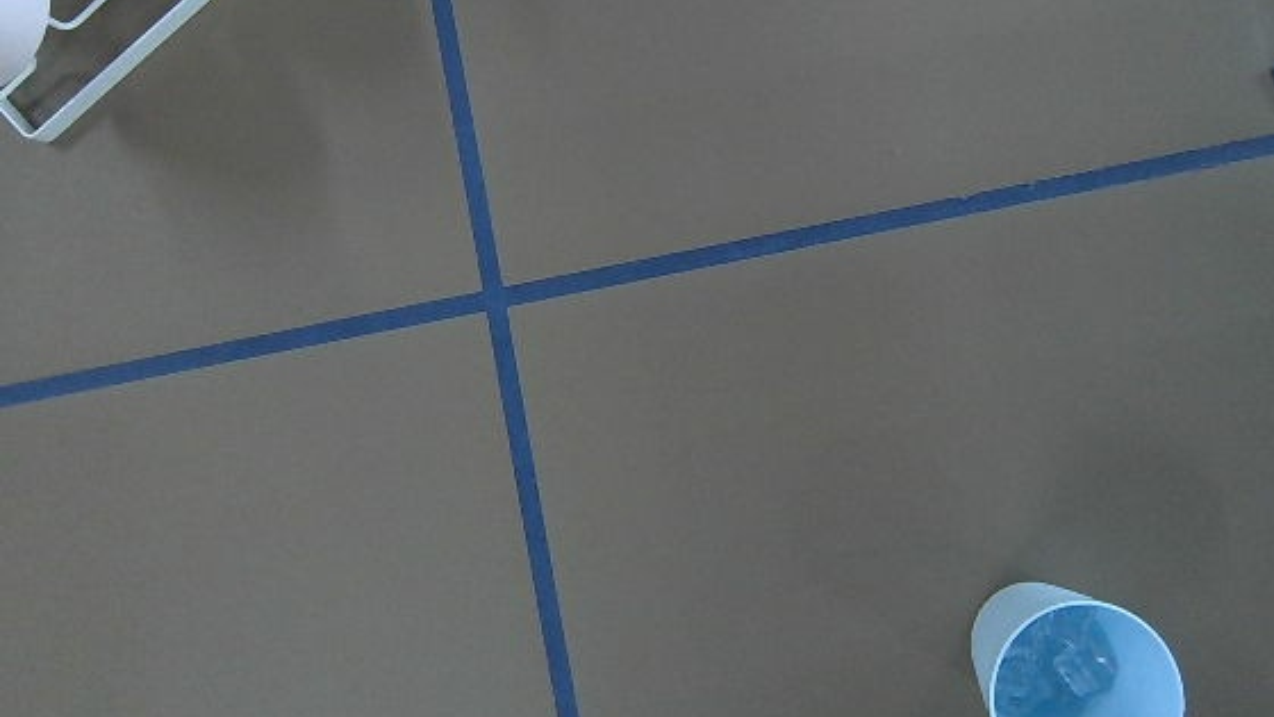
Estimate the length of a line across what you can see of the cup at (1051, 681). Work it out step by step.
Real span: about 7.9 cm
Opposite edges: (979, 681), (1181, 681)
Apparent span = 1181 - 979 = 202 px
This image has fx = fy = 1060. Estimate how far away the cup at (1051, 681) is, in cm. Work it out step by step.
Distance from the camera = focal length * real span / apparent span = 1060 * 7.9 / 202 = 41.5 cm
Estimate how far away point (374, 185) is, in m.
0.520
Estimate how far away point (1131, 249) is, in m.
0.513
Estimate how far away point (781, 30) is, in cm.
52.5
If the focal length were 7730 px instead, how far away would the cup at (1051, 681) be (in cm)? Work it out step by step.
Distance from the camera = focal length * real span / apparent span = 7730 * 7.9 / 202 = 302.3 cm
